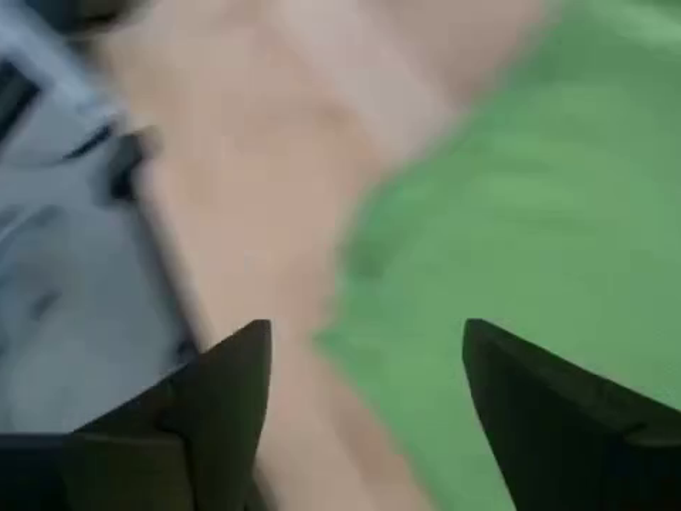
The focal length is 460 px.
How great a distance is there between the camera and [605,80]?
197 millimetres

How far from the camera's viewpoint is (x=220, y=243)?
0.289m

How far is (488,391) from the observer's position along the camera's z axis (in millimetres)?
94

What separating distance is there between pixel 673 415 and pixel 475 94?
7.49 inches

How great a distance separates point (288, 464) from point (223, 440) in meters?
0.183

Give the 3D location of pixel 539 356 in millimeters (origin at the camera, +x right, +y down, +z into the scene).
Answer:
(37, 19, 85)

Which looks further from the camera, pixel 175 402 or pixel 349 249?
pixel 349 249

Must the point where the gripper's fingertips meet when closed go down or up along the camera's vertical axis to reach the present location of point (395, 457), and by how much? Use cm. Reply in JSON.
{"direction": "down", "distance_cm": 7.4}

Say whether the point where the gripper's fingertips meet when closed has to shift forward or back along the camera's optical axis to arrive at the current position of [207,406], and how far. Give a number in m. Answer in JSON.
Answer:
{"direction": "back", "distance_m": 0.044}

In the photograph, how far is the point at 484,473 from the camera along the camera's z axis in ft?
0.624

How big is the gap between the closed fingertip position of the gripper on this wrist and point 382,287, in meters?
0.121

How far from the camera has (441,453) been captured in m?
0.200

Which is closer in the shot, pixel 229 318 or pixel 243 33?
pixel 229 318

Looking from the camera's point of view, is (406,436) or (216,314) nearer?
(406,436)

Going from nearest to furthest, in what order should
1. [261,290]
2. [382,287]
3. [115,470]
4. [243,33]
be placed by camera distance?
[115,470]
[382,287]
[261,290]
[243,33]

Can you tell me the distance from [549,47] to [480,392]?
0.594ft

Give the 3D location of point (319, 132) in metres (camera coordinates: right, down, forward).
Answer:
(-0.012, -0.071, 0.268)

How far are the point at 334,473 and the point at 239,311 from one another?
0.105m

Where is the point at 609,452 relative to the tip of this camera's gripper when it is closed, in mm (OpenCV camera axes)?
(27, 7, -48)

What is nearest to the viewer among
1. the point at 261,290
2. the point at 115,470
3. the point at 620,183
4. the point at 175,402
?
the point at 115,470

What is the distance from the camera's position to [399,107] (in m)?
0.244

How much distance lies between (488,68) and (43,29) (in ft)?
1.169

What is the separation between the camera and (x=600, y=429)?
2.45 inches

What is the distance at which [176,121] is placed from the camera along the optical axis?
0.334 m

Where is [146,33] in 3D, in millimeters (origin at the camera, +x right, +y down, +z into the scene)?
(-160, -184, 376)

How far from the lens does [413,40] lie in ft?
0.813
